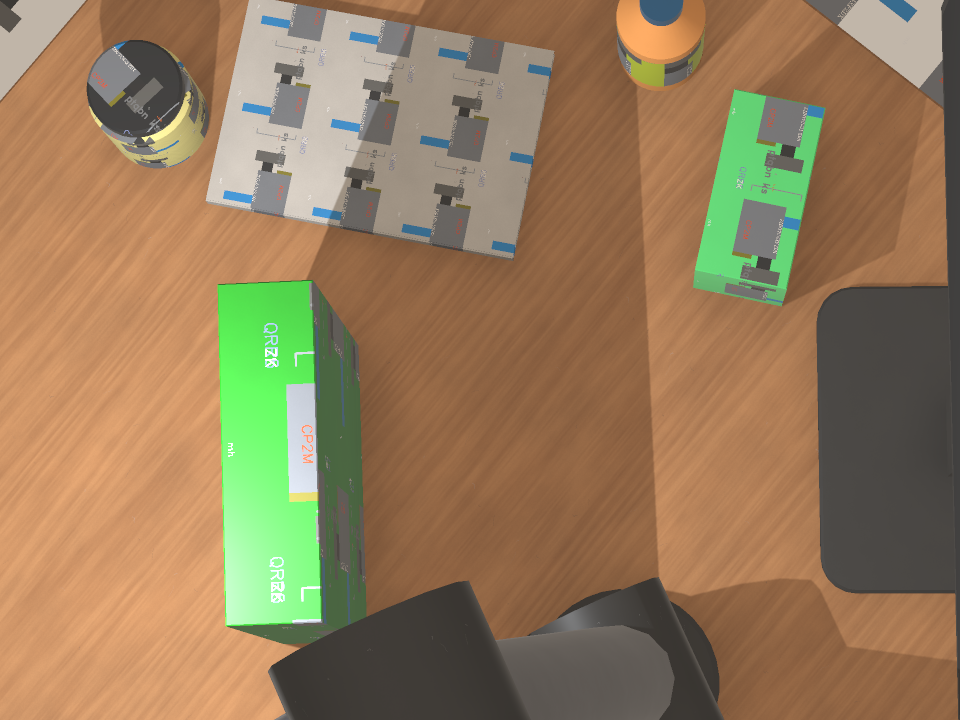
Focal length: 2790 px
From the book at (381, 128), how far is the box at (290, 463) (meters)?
That's roughly 0.39 m.
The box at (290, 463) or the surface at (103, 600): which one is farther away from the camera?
I'd go with the surface at (103, 600).
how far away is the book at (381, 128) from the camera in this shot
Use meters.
2.04 m or so.
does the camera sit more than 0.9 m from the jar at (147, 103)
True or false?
true
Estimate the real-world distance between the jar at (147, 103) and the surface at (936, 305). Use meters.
roughly 0.58 m
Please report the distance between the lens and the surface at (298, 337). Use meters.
It's roughly 1.74 m from the lens.
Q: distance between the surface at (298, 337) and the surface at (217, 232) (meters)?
approx 0.32 m
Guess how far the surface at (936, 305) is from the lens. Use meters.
Approximately 2.00 m.
